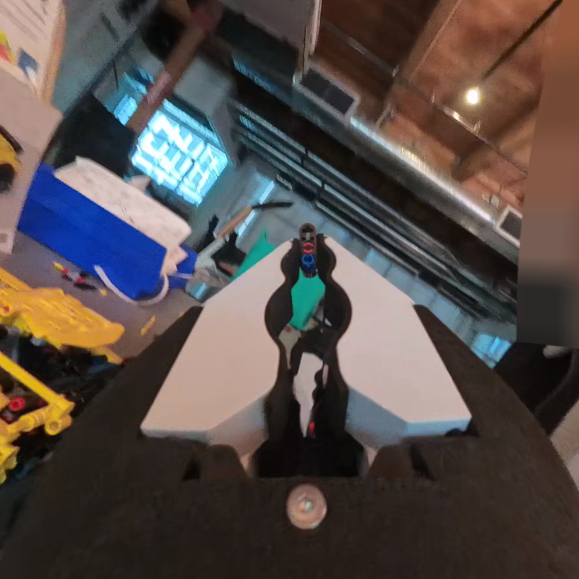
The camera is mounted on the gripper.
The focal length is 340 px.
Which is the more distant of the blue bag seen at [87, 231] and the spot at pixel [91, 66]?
spot at pixel [91, 66]
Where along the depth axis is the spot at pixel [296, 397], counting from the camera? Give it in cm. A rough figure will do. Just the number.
31
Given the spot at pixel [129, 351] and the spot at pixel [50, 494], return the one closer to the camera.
spot at pixel [50, 494]
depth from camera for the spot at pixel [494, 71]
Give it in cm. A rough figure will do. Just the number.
290
